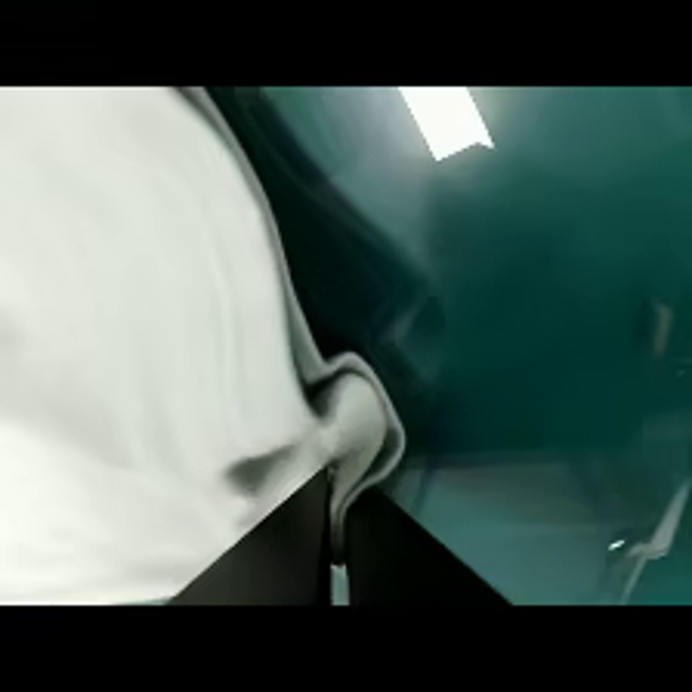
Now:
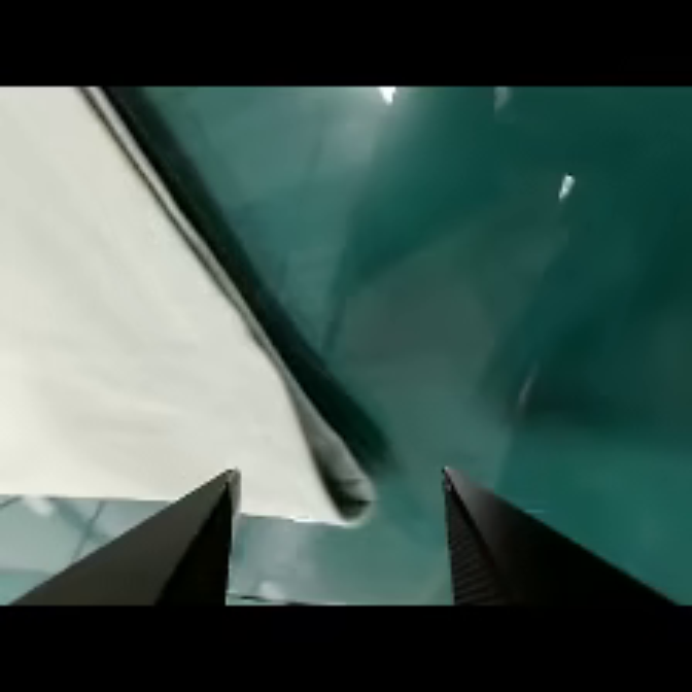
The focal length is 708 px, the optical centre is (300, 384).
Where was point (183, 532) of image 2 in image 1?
on the gripper
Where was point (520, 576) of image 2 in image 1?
on the gripper
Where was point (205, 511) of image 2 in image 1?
on the gripper
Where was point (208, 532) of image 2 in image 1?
on the gripper
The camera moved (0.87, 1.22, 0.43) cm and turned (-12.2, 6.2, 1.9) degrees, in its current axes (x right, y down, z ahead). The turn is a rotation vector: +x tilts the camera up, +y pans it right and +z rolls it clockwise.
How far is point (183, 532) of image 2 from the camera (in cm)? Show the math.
In image 1: it moves with the camera, so can't triangulate
Estimated depth ≈ 12.9 cm
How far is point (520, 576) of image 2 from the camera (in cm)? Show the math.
In image 1: it moves with the camera, so can't triangulate
Estimated depth ≈ 12.7 cm
